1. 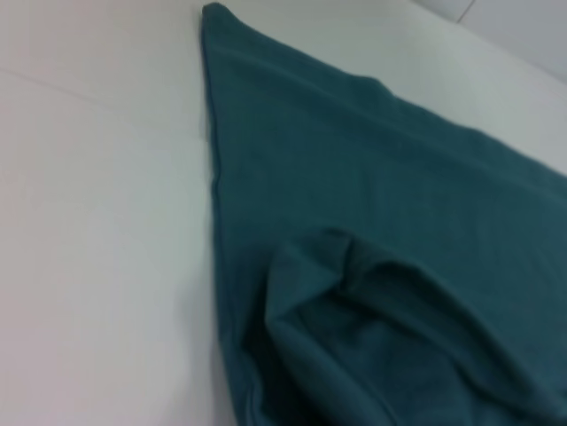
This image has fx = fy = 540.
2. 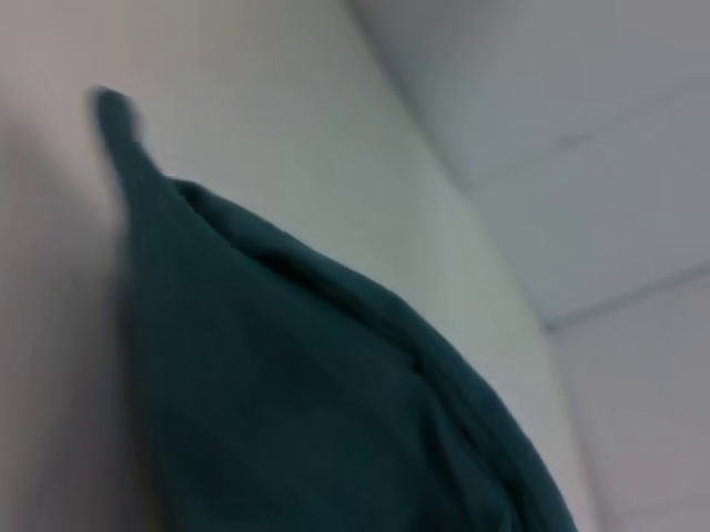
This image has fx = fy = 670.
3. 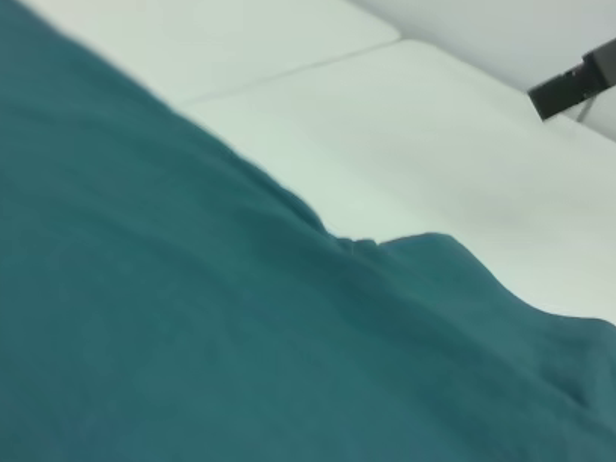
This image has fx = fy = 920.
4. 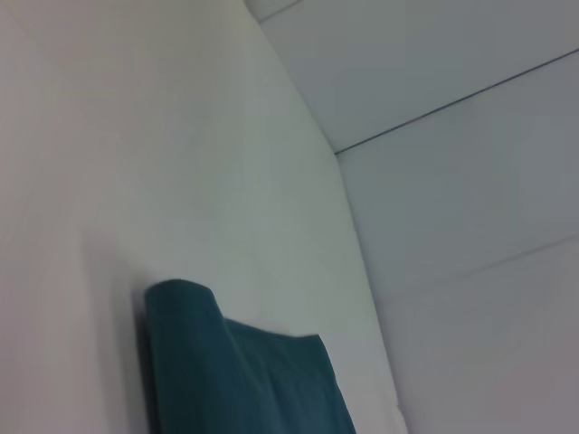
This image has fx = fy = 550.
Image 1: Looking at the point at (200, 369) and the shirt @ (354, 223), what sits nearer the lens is the point at (200, 369).
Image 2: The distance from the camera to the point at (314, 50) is twenty-six inches.
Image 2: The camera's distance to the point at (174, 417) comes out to eleven inches.
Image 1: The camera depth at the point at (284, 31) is twenty-one inches.
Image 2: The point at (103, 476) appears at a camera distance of ten inches.
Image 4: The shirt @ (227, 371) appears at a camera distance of eleven inches.
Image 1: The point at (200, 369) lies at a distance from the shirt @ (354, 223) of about six inches.
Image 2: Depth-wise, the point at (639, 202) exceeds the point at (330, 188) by nineteen inches.
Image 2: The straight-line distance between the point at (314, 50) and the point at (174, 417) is nineteen inches.
